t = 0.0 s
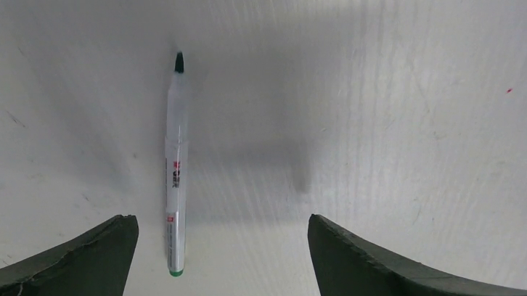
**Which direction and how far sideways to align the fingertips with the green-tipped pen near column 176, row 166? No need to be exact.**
0.02 m left

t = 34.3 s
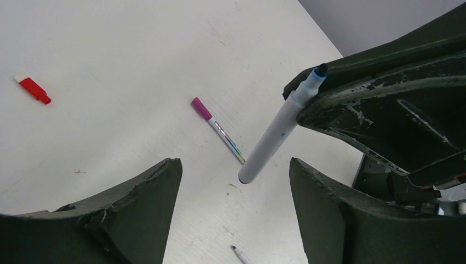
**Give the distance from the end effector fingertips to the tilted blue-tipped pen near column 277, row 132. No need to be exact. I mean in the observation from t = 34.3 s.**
~0.06 m

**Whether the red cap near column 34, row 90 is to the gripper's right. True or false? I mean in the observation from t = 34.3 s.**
false

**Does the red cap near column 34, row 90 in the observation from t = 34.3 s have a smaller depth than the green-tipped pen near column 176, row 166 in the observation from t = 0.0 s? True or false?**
false

